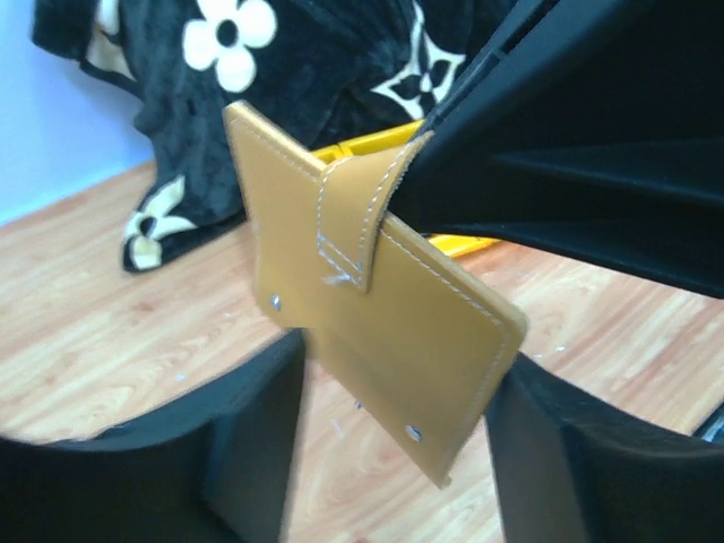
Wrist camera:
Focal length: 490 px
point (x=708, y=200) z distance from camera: 75 millimeters.
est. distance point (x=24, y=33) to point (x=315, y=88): 325 millimeters.
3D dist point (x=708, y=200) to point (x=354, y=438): 429 millimeters.
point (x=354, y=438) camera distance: 464 millimeters.
